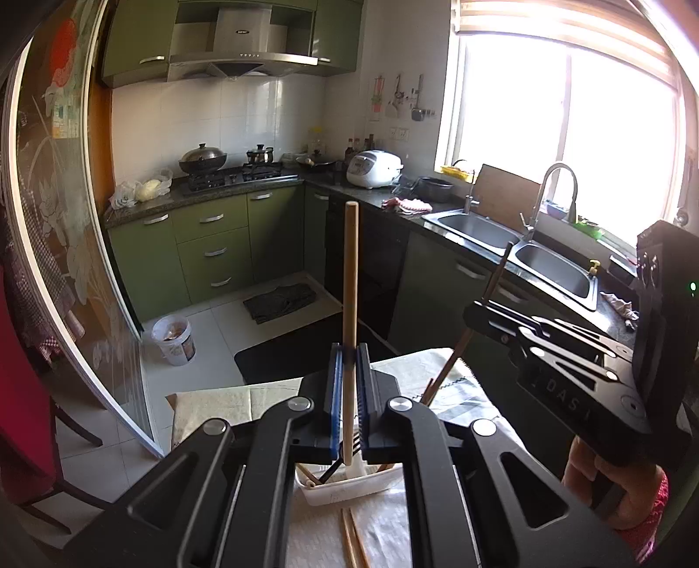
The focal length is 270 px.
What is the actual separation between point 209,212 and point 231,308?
2.200 feet

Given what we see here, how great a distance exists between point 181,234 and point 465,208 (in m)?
1.546

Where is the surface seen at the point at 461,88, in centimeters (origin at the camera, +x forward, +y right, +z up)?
(120.2, 69.3, 120.4)

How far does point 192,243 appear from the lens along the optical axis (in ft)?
4.462

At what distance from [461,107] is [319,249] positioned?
1.307 metres

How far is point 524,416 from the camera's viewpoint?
2.722 feet

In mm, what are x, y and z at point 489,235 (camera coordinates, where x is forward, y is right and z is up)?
(1155, 683, 245)

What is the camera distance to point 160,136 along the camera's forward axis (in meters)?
1.284

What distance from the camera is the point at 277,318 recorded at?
1.669m

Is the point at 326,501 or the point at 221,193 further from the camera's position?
the point at 221,193

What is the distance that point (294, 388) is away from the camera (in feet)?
1.527

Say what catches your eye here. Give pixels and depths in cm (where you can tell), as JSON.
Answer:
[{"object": "dark fork", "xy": [338, 462]}, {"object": "light chopstick", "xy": [351, 279]}, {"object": "white utensil basket", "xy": [350, 485], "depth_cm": 21.9}, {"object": "table", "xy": [210, 402], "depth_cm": 41.2}]

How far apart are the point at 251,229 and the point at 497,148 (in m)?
1.550

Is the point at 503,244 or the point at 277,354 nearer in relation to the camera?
the point at 503,244

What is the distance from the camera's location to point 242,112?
1567 millimetres

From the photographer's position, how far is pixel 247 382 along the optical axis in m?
1.239

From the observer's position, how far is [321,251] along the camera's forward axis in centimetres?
171.9

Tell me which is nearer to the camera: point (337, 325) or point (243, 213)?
point (243, 213)
